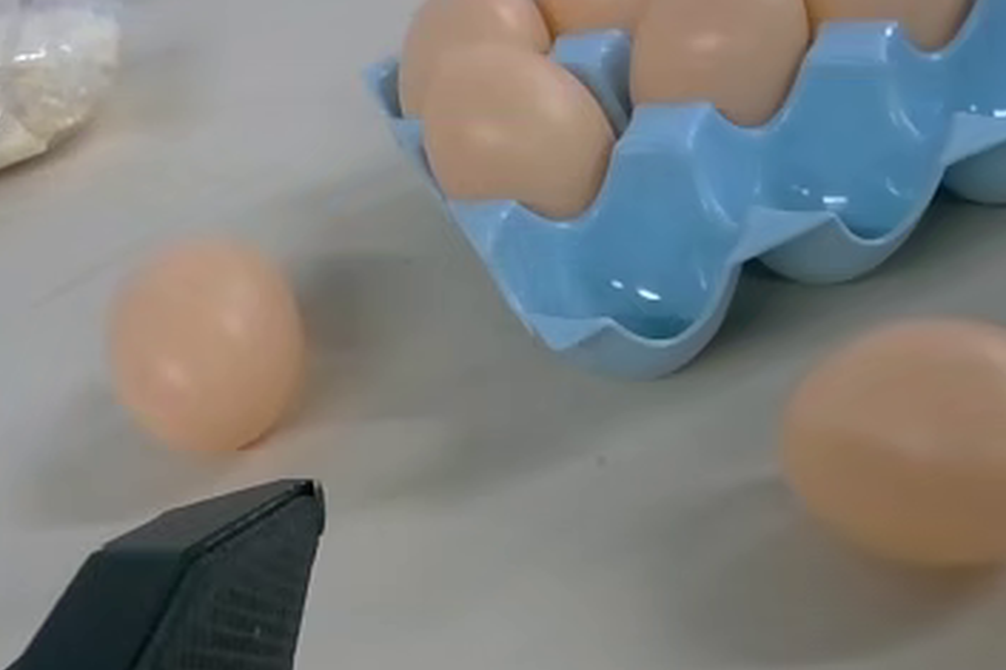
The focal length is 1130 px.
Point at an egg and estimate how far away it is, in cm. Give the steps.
Pixel: (944, 443)
Edge pixels: (941, 320), (941, 565)
Size in pixels = 565 − 320 = 245 px
Real size ≈ 3.7 cm
Depth = focal length × real size ÷ size in pixels = 1130 × 3.7 ÷ 245 = 17.1 cm
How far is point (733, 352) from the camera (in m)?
0.24
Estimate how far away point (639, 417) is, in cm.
23.3
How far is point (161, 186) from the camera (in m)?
0.35
